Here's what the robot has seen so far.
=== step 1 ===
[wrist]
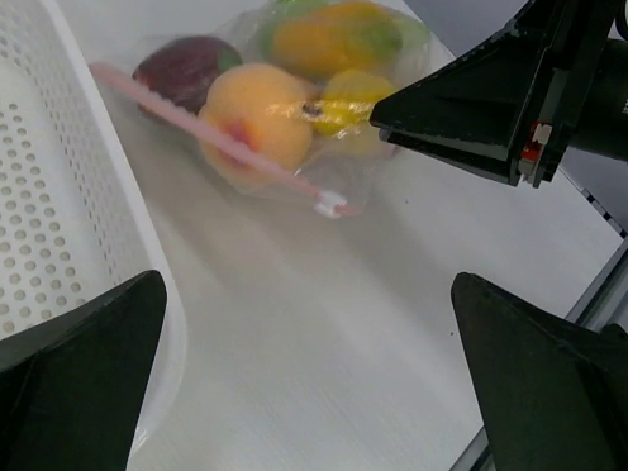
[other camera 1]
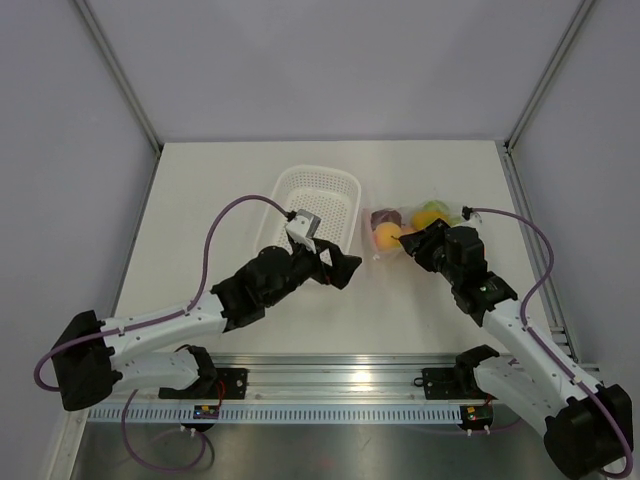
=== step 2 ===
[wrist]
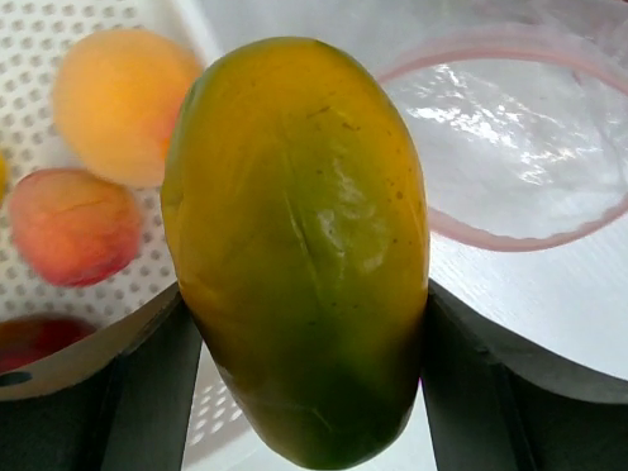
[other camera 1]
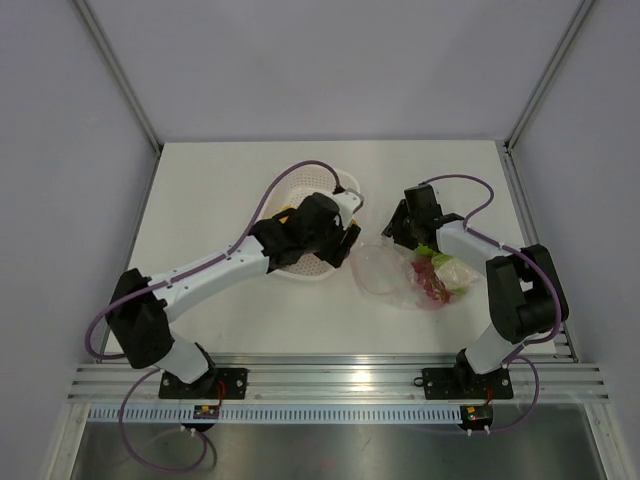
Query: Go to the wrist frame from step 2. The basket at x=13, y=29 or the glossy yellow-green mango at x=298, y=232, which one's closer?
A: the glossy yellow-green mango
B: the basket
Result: A
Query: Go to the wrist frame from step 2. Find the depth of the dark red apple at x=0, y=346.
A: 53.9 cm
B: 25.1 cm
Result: B
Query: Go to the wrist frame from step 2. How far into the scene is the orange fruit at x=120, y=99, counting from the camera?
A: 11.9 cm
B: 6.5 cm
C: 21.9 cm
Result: C
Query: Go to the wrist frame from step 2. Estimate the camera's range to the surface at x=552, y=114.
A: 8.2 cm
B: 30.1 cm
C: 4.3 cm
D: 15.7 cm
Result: B
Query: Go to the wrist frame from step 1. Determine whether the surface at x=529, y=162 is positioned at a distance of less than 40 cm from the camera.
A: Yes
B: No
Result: A
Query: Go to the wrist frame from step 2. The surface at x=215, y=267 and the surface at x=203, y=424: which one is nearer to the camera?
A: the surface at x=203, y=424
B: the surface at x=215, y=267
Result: B
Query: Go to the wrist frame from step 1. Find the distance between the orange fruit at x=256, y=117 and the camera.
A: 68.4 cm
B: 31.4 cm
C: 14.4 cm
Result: B
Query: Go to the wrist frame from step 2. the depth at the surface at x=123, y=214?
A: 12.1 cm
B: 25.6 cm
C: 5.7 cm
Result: B
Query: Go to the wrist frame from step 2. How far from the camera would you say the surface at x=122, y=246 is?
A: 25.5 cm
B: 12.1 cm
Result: A
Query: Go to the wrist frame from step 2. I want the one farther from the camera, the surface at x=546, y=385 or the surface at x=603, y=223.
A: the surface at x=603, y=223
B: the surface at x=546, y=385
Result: A
